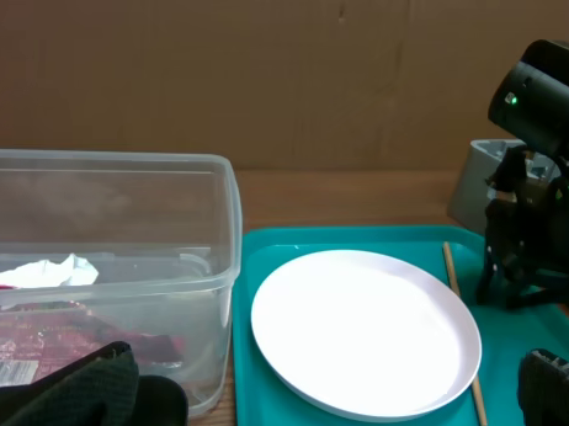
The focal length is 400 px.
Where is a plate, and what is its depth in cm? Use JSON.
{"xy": [366, 331], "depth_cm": 33.5}
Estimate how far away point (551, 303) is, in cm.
35.5
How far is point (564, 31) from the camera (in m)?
0.64
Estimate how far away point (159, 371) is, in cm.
23.3
